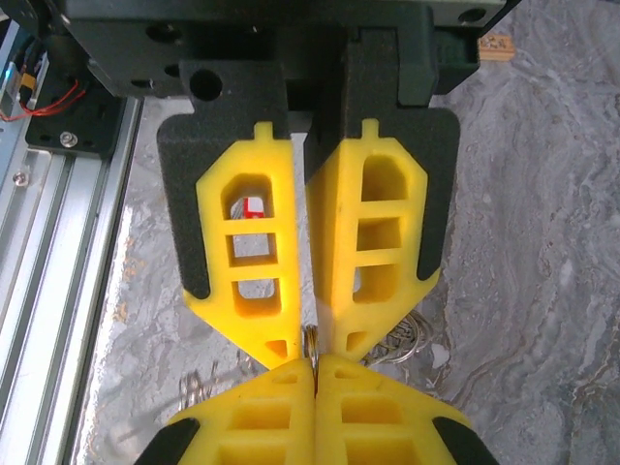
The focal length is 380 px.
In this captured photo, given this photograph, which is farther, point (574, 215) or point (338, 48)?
point (574, 215)

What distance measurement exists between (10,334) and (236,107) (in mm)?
315

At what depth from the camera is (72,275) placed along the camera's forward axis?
0.305 m

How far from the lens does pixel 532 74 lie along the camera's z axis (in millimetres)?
490

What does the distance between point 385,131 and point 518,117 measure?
1.524 ft

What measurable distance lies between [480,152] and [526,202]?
0.076 m

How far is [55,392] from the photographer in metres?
0.277

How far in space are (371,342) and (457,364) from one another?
0.292 m

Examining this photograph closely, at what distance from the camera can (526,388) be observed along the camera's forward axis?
351 mm

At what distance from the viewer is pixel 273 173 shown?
0.079m

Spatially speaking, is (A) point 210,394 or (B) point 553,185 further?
(B) point 553,185

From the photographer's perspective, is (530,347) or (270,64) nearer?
(270,64)

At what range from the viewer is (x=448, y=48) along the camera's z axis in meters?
0.099

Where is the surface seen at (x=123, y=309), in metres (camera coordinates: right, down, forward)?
(-0.152, 0.062, 0.304)

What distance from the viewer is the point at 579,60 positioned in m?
0.519

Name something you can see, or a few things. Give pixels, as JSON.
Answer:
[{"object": "keyring", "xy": [312, 340]}]

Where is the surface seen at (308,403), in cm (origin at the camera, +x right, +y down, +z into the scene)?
(-0.1, 3.1, 6.9)

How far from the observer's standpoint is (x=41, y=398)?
0.900 ft
